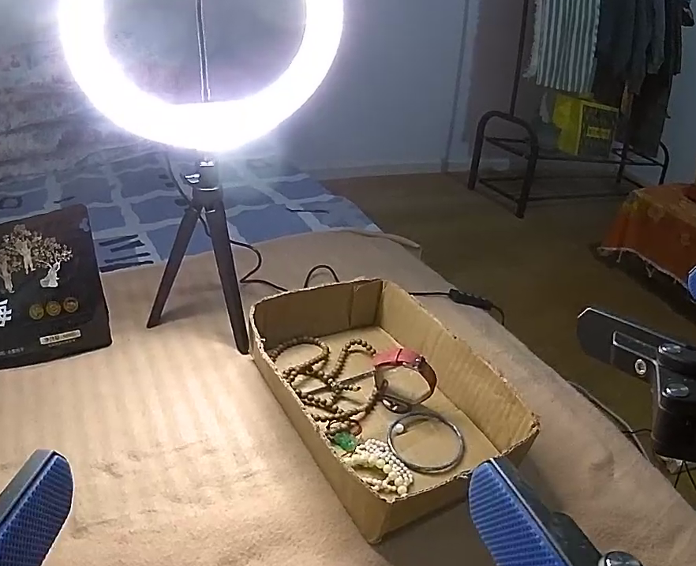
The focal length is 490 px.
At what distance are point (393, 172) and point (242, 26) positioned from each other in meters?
1.858

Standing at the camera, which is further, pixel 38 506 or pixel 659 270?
pixel 659 270

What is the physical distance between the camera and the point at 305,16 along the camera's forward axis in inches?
16.13

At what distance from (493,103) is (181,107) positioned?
86.34 inches

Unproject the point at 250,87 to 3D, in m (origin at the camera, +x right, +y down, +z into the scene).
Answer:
(-0.087, -0.189, 0.433)

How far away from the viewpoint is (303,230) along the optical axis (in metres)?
0.811

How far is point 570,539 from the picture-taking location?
8.0cm

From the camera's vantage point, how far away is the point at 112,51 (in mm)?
365

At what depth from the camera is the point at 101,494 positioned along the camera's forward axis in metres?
0.326

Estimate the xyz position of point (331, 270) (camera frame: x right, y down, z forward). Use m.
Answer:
(-0.021, -0.017, 0.645)

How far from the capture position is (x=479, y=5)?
1967 mm

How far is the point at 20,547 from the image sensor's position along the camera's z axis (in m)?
0.070

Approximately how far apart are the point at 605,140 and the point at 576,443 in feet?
7.140

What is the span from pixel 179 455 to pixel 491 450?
0.279 m

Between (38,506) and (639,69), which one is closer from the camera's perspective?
(38,506)

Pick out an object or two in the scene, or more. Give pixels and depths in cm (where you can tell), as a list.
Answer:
- black snack bag (1, 296): 41.5 cm
- shallow cardboard box (470, 367): 45.5 cm
- cream bead bracelet (383, 466)
- metal bangle (427, 444)
- small tripod (224, 259): 49.8 cm
- red-strapped watch (411, 367)

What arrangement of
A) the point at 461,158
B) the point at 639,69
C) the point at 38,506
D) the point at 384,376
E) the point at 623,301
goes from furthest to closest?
1. the point at 461,158
2. the point at 639,69
3. the point at 623,301
4. the point at 384,376
5. the point at 38,506

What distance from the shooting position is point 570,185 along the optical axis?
238.4cm
